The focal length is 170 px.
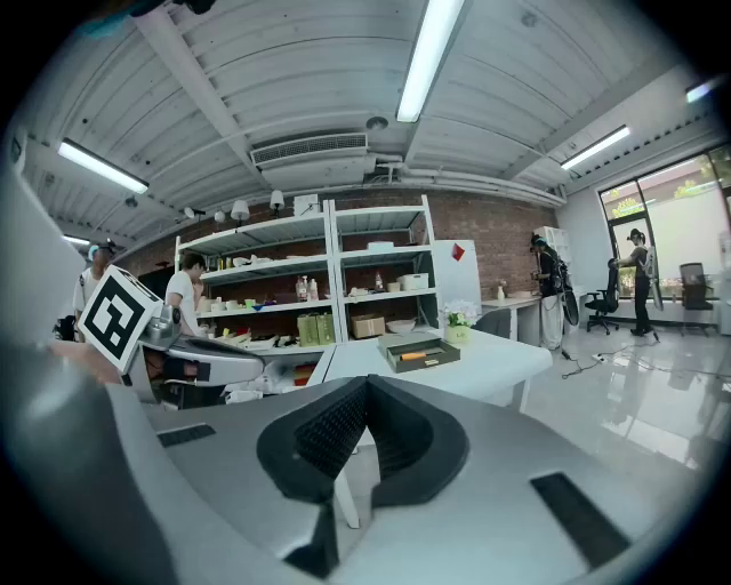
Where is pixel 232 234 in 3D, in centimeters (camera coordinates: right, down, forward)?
(-140.7, -60.8, 149.7)

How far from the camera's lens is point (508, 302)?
193.4 centimetres

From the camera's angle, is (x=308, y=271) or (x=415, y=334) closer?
(x=415, y=334)

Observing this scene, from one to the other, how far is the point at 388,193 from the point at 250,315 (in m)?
2.57

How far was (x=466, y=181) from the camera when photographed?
208.3 cm

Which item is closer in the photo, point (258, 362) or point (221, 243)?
point (258, 362)

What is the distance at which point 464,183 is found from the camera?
2082mm

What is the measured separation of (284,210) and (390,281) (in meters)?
1.74

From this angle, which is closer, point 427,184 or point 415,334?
point 415,334

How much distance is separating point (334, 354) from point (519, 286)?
324.8 centimetres

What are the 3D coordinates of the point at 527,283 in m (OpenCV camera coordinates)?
(2.854, -0.156, 2.420)

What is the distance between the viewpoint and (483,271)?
236.2 centimetres

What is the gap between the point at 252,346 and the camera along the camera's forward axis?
4.786 feet

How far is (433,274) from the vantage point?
5.389 feet

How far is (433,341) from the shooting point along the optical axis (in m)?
0.67

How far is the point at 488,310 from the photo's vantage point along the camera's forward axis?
74.43 inches

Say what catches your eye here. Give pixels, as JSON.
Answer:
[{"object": "screwdriver", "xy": [412, 357]}]

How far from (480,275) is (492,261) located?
0.37 metres
